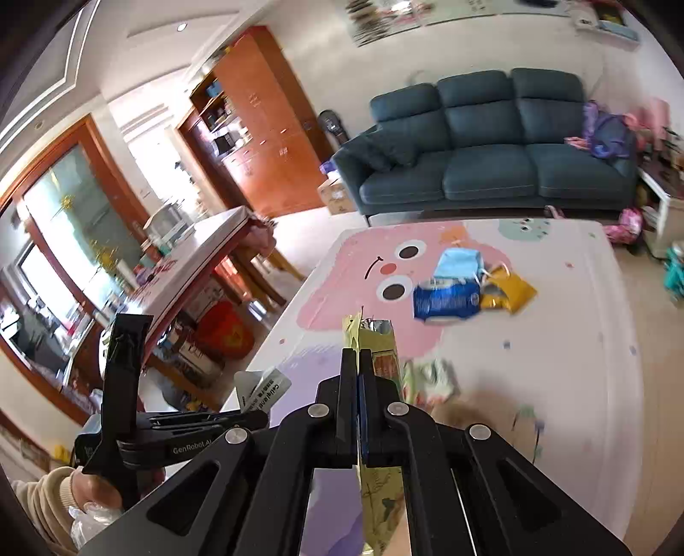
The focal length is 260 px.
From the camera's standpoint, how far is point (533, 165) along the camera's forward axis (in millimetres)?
1167

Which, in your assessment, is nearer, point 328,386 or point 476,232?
point 328,386

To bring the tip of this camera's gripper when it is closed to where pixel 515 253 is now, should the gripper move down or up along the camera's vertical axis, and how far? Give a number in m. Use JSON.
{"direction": "up", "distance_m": 0.107}

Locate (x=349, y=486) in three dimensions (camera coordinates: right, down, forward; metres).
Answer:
(-0.004, 0.226, 0.250)

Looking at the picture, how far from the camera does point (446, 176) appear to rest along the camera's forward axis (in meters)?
1.47

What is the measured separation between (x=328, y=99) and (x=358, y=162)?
121.7cm

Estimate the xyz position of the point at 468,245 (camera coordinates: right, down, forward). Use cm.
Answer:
(21.9, -9.0, 46.0)

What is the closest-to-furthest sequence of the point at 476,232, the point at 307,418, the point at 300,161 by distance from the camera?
the point at 307,418
the point at 476,232
the point at 300,161

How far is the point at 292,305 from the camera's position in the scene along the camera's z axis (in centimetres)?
54.6

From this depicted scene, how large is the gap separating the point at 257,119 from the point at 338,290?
111.43 inches

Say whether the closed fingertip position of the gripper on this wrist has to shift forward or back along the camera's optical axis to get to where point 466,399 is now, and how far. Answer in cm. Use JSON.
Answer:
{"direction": "forward", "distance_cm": 14.5}

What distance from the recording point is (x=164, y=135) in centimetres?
305.8

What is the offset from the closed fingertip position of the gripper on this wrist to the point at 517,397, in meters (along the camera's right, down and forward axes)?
(0.190, 0.084, 0.115)

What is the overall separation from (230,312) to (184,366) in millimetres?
496

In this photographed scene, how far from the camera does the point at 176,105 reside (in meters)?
2.62

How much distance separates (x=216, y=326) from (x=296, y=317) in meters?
1.21

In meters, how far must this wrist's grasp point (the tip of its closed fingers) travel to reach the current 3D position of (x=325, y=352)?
0.30

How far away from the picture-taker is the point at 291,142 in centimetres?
244.4

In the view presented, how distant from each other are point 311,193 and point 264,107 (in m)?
1.18

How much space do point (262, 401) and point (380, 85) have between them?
2711 mm

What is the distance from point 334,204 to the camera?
2548 millimetres

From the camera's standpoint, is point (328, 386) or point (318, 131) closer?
point (328, 386)

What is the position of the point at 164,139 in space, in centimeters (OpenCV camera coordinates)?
(-327.0, -267.8, 309.4)

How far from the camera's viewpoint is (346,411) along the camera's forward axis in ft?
0.27

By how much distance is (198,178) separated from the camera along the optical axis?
364.6 cm

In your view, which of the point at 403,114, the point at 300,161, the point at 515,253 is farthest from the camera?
the point at 300,161

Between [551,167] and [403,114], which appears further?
[403,114]
